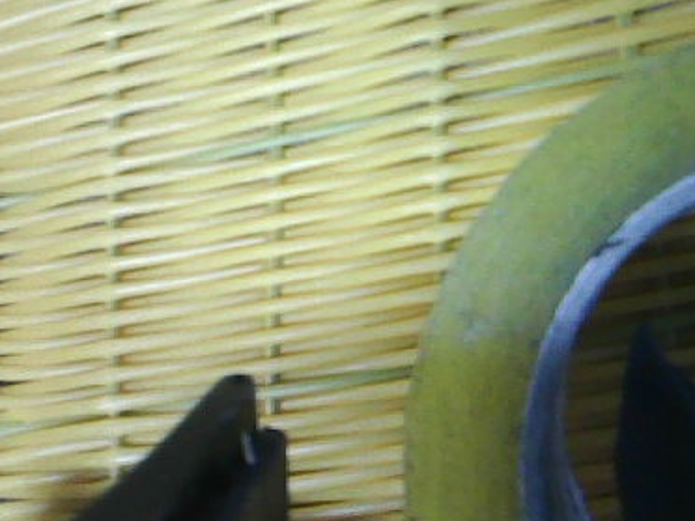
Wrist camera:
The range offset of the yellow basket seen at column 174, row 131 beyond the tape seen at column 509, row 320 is 73 millimeters.
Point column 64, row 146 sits 194 millimeters from the camera.
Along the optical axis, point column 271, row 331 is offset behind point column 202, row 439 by 81 millimeters.
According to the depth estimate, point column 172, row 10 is 188 millimeters from the camera.
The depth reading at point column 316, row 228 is 179 millimeters.
